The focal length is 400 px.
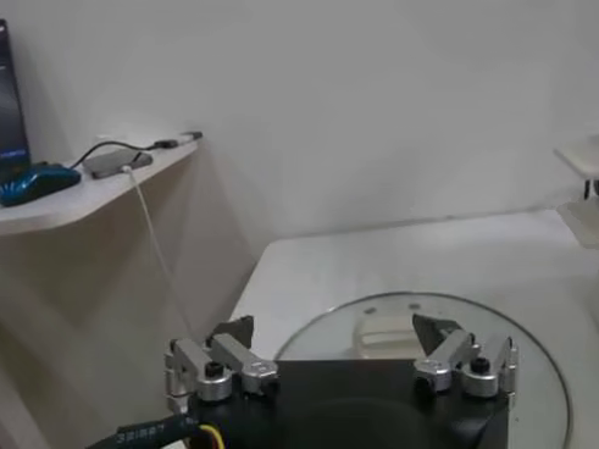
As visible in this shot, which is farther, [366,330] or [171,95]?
[171,95]

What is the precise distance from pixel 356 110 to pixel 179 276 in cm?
49.4

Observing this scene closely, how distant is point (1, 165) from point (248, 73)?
0.49 metres

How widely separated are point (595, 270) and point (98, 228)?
33.76 inches

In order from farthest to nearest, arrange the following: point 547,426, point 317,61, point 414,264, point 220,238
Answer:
point 220,238 > point 317,61 > point 414,264 > point 547,426

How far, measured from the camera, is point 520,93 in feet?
2.00

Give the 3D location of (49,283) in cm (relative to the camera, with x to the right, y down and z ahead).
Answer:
(-56.5, 13.4, 91.6)

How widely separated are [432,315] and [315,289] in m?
0.18

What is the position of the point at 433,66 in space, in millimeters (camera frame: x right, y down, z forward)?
(208, -244, 619)

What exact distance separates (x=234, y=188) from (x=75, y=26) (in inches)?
15.14

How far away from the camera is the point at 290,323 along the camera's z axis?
1.700 feet

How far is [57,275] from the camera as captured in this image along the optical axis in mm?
903

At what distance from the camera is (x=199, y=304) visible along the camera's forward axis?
874mm

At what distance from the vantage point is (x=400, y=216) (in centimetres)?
71.8

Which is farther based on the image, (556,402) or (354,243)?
(354,243)

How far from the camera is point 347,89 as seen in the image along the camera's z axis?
2.153 feet

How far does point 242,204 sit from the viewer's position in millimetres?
767

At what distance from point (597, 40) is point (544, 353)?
1.544ft

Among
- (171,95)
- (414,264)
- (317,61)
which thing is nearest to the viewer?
(414,264)

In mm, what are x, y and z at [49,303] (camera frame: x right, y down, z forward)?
(-580, 183, 940)

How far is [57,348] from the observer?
99.4 centimetres

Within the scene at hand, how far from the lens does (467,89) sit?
622mm

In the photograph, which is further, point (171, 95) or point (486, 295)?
point (171, 95)
